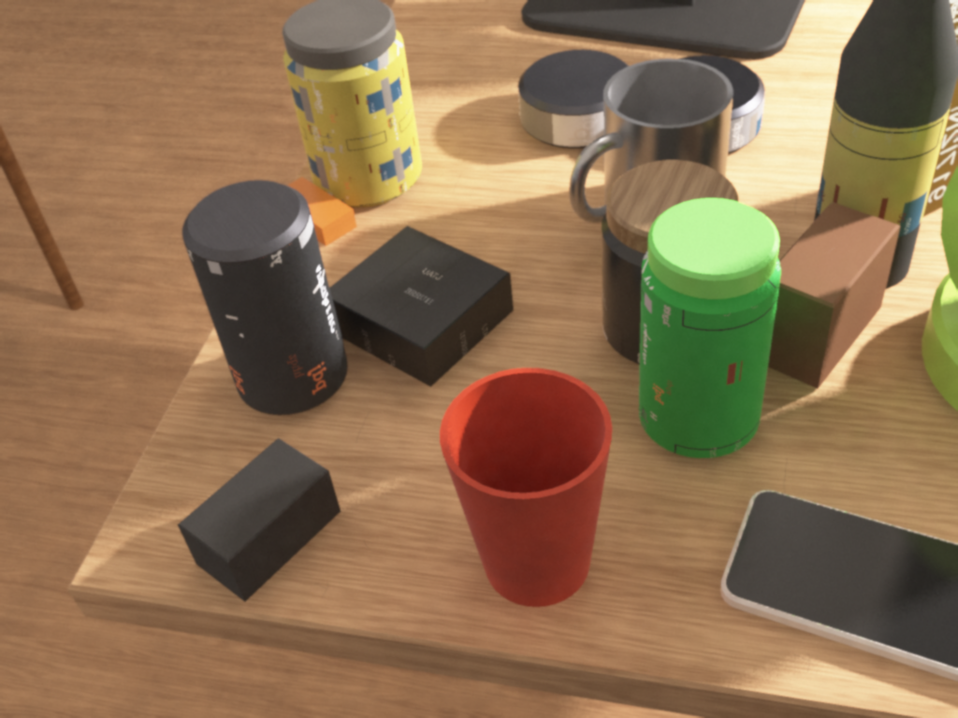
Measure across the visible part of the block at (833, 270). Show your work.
Actual size: about 9.9 cm
Endpoints: (796, 379), (855, 210)
Size in the image = sqrt((855 - 796)^2 + (379 - 210)^2) = 179 px
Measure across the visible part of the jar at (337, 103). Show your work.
Actual size: about 7.5 cm
Endpoints: (296, 110), (409, 93)
Size in the image = sqrt((409 - 296)^2 + (110 - 93)^2) = 114 px
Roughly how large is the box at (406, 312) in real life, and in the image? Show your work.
Actual size: about 8.6 cm
Endpoints: (365, 351), (469, 254)
Size in the image = sqrt((469 - 365)^2 + (351 - 254)^2) = 142 px
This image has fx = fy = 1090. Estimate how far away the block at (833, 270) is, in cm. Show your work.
Distance = focal length * actual size / size in the image = 1090 * 9.9 / 179 = 60.3 cm
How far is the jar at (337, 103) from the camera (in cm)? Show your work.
Distance = focal length * actual size / size in the image = 1090 * 7.5 / 114 = 71.7 cm
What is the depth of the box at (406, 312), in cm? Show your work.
Distance = focal length * actual size / size in the image = 1090 * 8.6 / 142 = 66.0 cm
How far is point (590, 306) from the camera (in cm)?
66.7
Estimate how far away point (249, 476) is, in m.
0.549
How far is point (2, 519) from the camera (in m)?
1.729
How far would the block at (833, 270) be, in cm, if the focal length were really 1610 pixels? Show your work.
Distance = focal length * actual size / size in the image = 1610 * 9.9 / 179 = 89.0 cm
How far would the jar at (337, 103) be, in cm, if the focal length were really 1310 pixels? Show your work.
Distance = focal length * actual size / size in the image = 1310 * 7.5 / 114 = 86.2 cm
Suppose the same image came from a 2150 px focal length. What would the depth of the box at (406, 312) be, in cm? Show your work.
Distance = focal length * actual size / size in the image = 2150 * 8.6 / 142 = 130.2 cm
